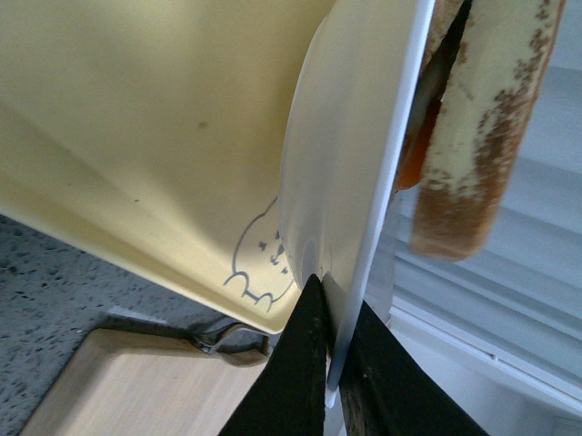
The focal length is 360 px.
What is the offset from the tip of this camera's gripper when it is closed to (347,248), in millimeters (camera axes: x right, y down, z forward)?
(2, -13, -24)

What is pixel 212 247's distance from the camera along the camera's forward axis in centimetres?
16.6

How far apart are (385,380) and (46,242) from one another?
9.5cm

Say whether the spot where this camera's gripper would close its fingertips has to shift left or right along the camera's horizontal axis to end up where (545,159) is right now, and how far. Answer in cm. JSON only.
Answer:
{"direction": "right", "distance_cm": 25.3}

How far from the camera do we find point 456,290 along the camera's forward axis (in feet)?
3.000

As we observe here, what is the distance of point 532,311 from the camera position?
0.786 meters

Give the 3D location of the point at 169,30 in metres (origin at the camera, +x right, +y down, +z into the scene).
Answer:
(-0.035, -0.056, 0.104)

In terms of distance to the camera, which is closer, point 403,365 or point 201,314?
point 403,365

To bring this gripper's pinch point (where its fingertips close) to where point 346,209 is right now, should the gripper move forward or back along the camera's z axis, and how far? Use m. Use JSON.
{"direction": "back", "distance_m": 0.022}

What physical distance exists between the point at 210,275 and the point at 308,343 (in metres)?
0.110

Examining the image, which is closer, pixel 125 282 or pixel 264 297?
pixel 125 282

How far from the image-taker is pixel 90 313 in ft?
0.409

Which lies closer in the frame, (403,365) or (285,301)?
(403,365)

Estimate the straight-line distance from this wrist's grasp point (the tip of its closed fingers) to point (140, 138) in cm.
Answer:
7.2

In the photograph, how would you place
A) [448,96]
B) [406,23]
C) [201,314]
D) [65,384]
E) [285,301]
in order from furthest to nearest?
[285,301], [201,314], [65,384], [448,96], [406,23]

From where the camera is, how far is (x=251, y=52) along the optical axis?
0.139m

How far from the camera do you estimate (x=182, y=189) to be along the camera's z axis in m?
0.135

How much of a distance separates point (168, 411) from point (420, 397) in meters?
0.144

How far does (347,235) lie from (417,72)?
1.35 inches

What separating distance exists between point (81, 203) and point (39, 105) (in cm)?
2.7

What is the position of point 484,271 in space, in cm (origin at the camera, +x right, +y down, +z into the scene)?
(39.1, 9.7, 72.8)

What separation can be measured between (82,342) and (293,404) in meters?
0.100

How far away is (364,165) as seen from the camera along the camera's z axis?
2.91 inches

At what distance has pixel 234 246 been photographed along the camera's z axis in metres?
0.182

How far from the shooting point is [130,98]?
0.102 metres

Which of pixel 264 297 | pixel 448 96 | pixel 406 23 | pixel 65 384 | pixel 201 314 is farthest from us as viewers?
pixel 264 297

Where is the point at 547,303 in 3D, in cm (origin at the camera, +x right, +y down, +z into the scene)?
(51.1, 16.0, 71.3)
